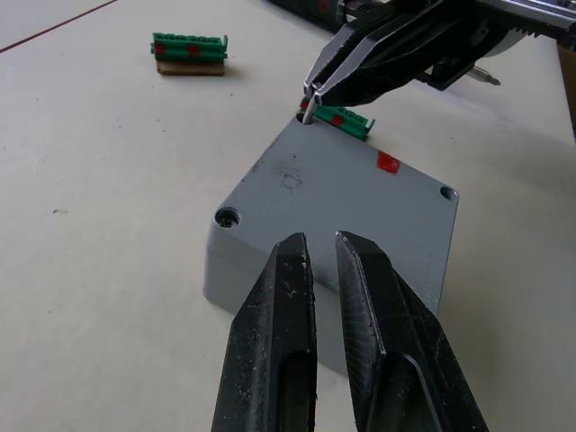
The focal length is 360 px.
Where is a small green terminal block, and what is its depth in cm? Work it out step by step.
Location: (181, 49)
Endpoints: (151, 46), (226, 50)
Span in the image = sqrt((226 - 151)**2 + (50 - 46)**2) = 75 px
True span ~ 4.7 cm
Distance = focal length * true span / span in the image = 360 * 4.7 / 75 = 22.6 cm
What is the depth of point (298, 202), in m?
0.125
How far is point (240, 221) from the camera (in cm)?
11.6
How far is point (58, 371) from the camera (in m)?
0.123
